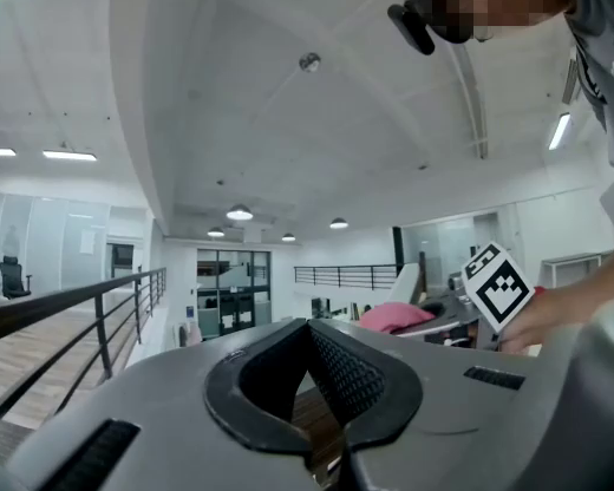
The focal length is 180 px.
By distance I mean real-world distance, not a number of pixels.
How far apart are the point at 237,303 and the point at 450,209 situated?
8862mm

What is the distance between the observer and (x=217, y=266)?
24.566ft

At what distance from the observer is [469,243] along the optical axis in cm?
473.9

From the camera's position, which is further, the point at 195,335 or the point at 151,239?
the point at 195,335

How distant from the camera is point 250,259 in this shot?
857.8 centimetres

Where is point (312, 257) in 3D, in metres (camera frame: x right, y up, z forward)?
(0.261, -0.605, 8.628)

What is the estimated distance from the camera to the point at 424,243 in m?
5.840

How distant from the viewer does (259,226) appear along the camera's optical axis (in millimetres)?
6677

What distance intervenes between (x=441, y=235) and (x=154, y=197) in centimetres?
782.3

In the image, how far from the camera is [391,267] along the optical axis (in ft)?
18.595

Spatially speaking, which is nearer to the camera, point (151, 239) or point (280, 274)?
point (151, 239)

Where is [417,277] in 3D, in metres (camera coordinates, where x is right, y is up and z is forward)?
(2.916, -0.897, 4.305)

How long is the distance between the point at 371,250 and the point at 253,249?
5361 millimetres

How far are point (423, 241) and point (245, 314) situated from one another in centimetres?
823.8

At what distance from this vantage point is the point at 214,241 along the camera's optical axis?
6.811 meters

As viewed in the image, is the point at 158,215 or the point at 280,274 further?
the point at 280,274

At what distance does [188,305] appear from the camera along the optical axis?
623.4cm

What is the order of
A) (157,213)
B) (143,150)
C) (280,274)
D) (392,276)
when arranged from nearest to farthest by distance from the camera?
(143,150) → (157,213) → (392,276) → (280,274)

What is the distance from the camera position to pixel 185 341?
19.176ft

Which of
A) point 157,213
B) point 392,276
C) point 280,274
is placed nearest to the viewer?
point 157,213

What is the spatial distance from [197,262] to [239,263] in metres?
1.907

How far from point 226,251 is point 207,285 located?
170.8 cm

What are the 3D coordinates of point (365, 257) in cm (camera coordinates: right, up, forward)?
(217.8, -47.8, 649.5)
